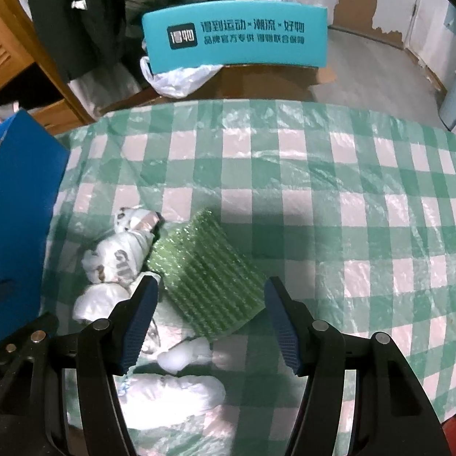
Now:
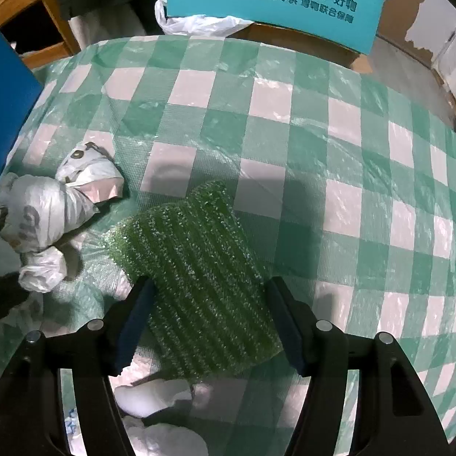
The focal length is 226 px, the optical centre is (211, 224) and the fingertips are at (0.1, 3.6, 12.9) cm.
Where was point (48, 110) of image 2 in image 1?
[83, 172]
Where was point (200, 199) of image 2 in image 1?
[197, 220]
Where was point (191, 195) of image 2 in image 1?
[192, 218]
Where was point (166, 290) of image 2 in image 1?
[185, 278]
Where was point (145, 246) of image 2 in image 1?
[170, 253]
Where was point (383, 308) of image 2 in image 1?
[346, 274]
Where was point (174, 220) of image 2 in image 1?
[184, 236]
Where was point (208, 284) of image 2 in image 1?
[211, 270]
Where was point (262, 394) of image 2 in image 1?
[263, 346]
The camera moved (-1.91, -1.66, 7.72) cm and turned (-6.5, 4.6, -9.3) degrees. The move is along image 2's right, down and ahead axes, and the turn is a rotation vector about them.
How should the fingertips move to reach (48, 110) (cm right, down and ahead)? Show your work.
Match in image 1: (83, 172)
Lens distortion: too large to triangulate
Estimated depth ≈ 13.9 cm
Right of the camera ≈ -14.1 cm
Down from the camera ≈ -9.9 cm
From the fingertips = (right, down, depth) - fingertips = (-14.1, -9.9, 13.9) - (0.1, 3.6, 12.9) = (-14.2, -13.5, 1.0) cm
Would the fingertips close on that exact spot? no
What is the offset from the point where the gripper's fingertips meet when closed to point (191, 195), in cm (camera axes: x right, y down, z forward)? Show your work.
Match in image 1: (192, 218)
Lens distortion: small
Without the rotation = (192, 218) rotated by (6.5, -4.6, 9.3) degrees = (177, 188)
Shift in x = 177 - 191 = -14 px
Pixels from centre = 177 - 211 = -34 px
Depth = (focal length * move right - pixels from centre * move ahead) / shift = (226 * (-1.91) - (-34) * 7.72) / (-14) = (-431.66 - (-262.48)) / (-14) = -169.18 / (-14) = 12.1 cm
Right of the camera = (x - centre x) * depth / focal length = (191 - 211) * 12.1 / 226 = -1.1 cm
Down from the camera = (y - centre y) * depth / focal length = (195 - 224) * 12.1 / 226 = -1.6 cm
From the fingertips = (right, down, depth) - fingertips = (-1.1, -1.6, 12.1) - (0.1, 3.6, 12.9) = (-1.2, -5.2, -0.8) cm
Would the fingertips close on that exact spot? no
